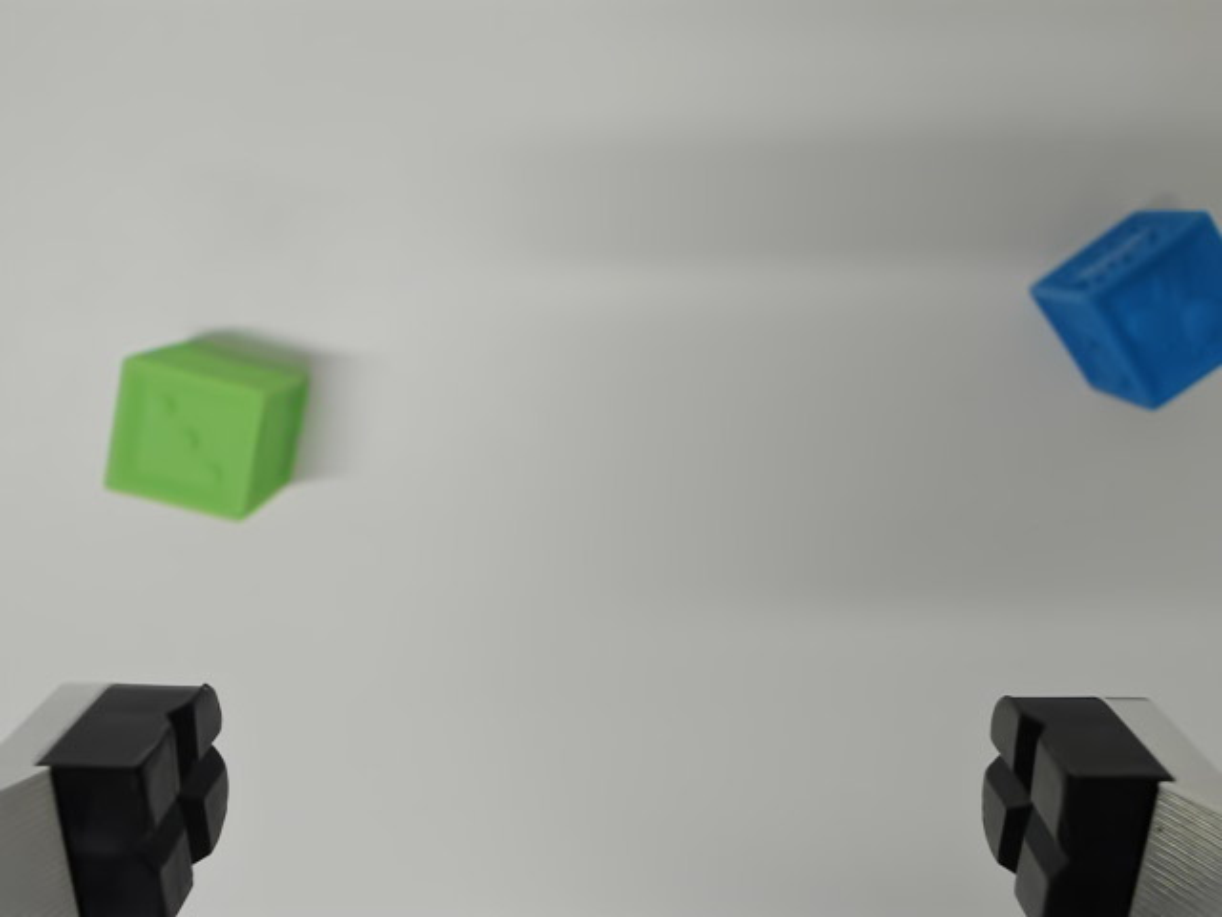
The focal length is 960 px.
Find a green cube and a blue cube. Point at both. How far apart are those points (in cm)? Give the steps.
Green cube: pixel (210, 411), depth: about 37.7 cm
Blue cube: pixel (1131, 304), depth: about 36.7 cm
Difference in the image plane: about 35.3 cm
Depth difference = 37.7 - 36.7 = 1.0 cm
Distance = sqrt(difference in the image plane^2 + depth difference^2) = sqrt(35.3^2 + 1.0^2) = 35.3 cm
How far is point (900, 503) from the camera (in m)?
0.43
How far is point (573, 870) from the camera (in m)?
0.48
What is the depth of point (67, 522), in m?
0.44
